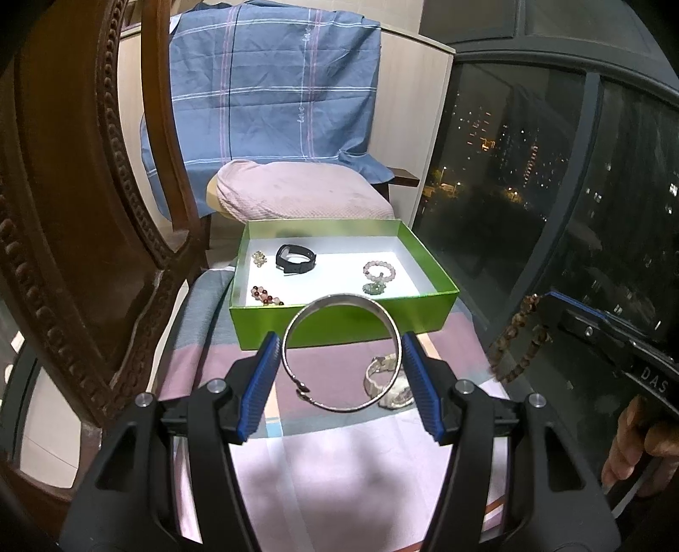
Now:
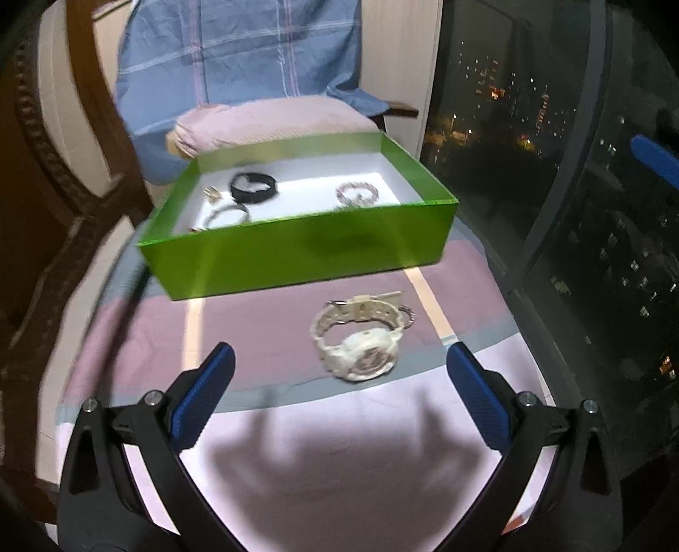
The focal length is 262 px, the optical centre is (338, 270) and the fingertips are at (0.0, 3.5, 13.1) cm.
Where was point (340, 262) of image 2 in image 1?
[373, 329]
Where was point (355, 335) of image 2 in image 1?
[398, 379]
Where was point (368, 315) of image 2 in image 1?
[397, 366]
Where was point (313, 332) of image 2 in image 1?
[367, 378]
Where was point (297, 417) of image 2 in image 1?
[355, 432]
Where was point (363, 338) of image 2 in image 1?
[403, 381]
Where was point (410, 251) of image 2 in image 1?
[421, 322]
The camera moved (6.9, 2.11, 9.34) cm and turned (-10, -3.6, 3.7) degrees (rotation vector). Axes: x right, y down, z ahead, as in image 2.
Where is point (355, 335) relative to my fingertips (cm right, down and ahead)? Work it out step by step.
Match in image 1: (398, 379)
Lens distortion: too large to triangulate
Depth: about 15.8 cm
Right of the camera = (x - centre x) * depth / focal length = (355 - 338) * 15.8 / 262 = 1.0 cm
Down from the camera = (y - centre y) * depth / focal length = (335 - 270) * 15.8 / 262 = 3.9 cm
From the fingertips = (right, down, depth) - fingertips = (1.0, 3.9, 15.8) - (0.0, 3.5, 13.1) = (1.0, 0.4, 2.7) cm
Between the fingers? no
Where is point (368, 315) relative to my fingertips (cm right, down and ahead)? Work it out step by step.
Match in image 1: (397, 366)
Lens distortion: too large to triangulate
Depth: about 20.7 cm
Right of the camera = (x - centre x) * depth / focal length = (368 - 338) * 20.7 / 262 = 2.4 cm
Down from the camera = (y - centre y) * depth / focal length = (315 - 270) * 20.7 / 262 = 3.6 cm
From the fingertips = (right, down, depth) - fingertips = (2.4, 3.6, 20.7) - (0.0, 3.5, 13.1) = (2.4, 0.1, 7.6) cm
Between the fingers? no
